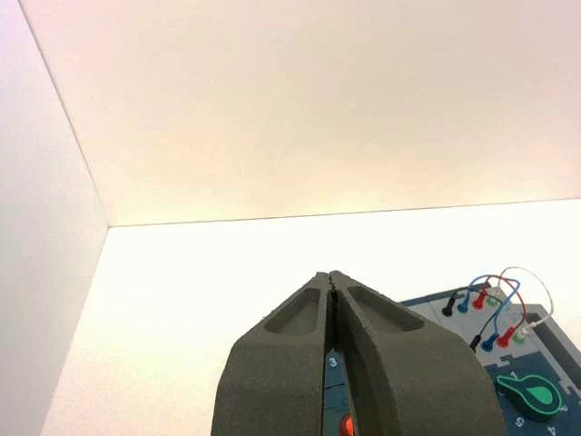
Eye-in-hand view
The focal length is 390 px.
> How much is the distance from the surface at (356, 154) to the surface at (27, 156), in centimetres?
47.5 centimetres.
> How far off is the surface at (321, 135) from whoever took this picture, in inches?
25.4 inches.
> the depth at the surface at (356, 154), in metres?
0.677 metres.
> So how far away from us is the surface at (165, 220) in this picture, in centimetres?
74.0 centimetres.
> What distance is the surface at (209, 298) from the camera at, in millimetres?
626 millimetres.
